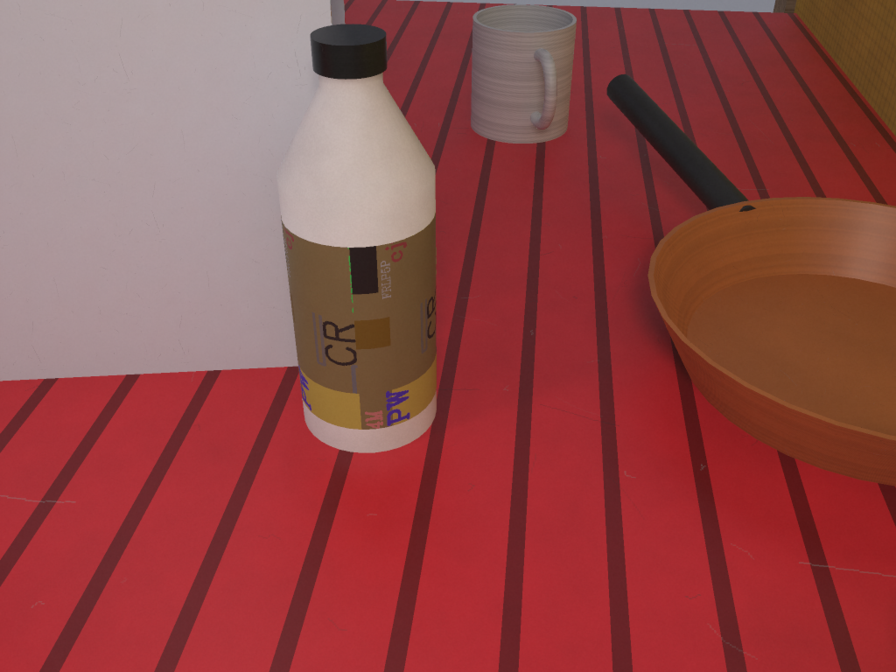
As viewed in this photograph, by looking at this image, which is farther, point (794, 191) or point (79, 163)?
point (794, 191)

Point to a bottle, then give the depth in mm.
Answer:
(360,252), 363 mm

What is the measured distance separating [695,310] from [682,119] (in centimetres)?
33.0

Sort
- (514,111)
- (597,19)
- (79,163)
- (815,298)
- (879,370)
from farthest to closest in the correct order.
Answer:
(597,19)
(514,111)
(815,298)
(879,370)
(79,163)

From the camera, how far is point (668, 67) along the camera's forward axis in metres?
0.914

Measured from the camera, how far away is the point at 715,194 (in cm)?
56.6

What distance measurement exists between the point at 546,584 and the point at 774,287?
0.280m

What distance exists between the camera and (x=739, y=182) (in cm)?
68.3

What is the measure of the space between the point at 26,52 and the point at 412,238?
18.5cm

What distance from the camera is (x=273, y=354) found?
0.479m

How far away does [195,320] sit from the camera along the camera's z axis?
46.2cm

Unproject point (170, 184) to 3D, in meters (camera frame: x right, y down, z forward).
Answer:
(-0.132, -0.072, 0.417)

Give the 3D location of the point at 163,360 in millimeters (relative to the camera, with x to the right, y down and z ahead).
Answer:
(-154, 14, 474)

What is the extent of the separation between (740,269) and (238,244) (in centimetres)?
31.0

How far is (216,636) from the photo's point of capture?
0.340 metres

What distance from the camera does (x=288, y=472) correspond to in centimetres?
41.5

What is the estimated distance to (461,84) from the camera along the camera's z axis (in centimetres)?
86.9

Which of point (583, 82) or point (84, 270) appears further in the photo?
point (583, 82)
